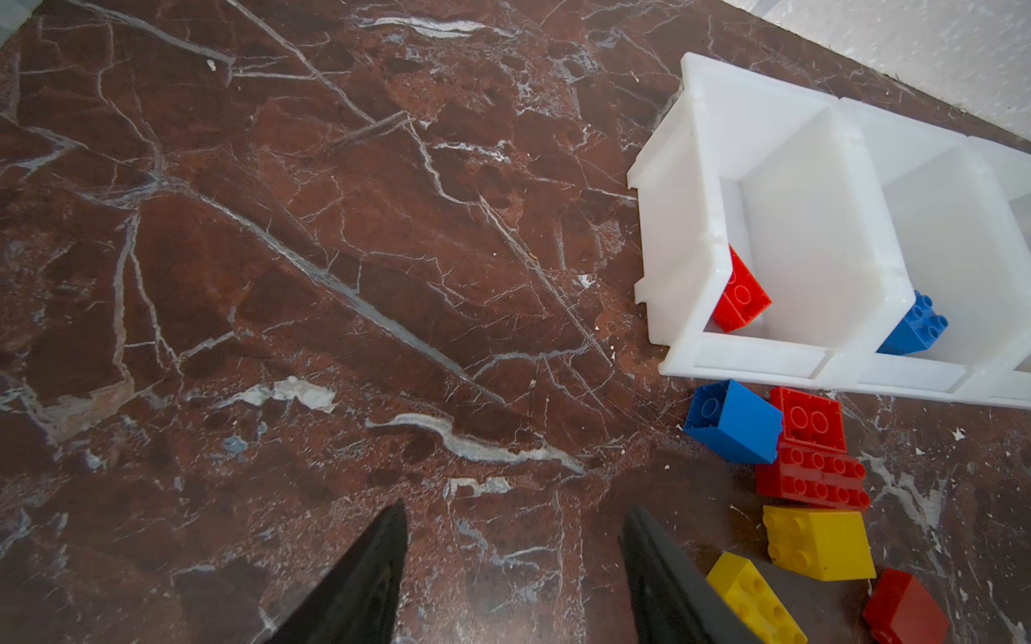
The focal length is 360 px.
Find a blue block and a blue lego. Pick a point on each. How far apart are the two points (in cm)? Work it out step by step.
Blue block: pixel (732, 421), depth ≈ 21.2 cm
Blue lego: pixel (918, 331), depth ≈ 25.7 cm
Gap in the image plane ≈ 16.6 cm
Depth gap = 25.7 - 21.2 = 4.5 cm
Distance = √(gap in the image plane² + depth gap²) = √(16.6² + 4.5²) = 17.2 cm
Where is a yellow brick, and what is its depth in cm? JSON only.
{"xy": [818, 540], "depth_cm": 20.3}
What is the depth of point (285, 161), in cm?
23.0
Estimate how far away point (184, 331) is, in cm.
19.0
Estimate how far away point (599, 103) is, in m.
0.31
